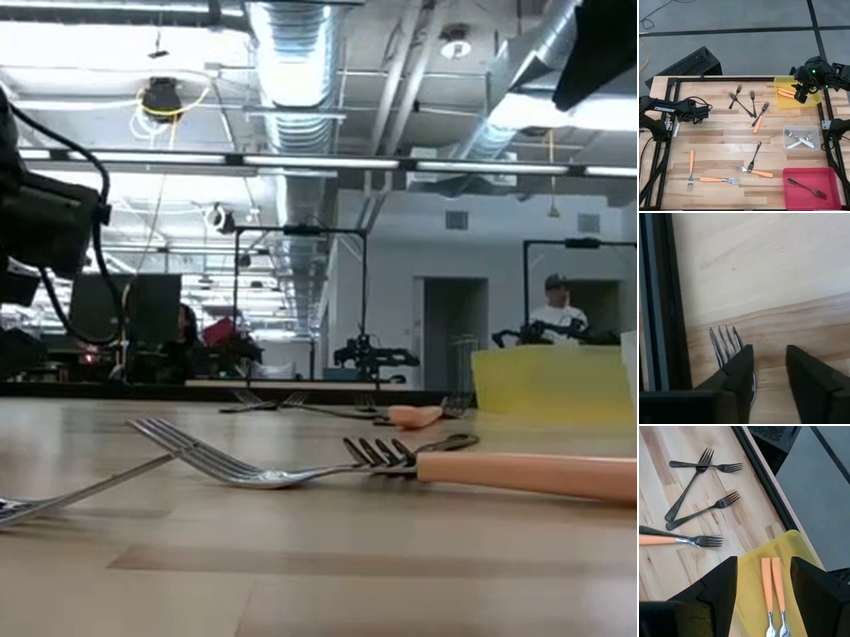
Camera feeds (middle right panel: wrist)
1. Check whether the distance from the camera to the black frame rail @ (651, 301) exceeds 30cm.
no
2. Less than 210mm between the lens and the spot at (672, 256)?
yes
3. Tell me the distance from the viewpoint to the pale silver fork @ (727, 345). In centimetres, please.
approx. 12.8cm
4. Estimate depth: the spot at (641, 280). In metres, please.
approx. 0.145m
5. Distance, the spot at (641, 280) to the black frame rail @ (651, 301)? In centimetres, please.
approx. 1.9cm
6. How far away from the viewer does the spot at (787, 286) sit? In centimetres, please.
approx. 11.2cm
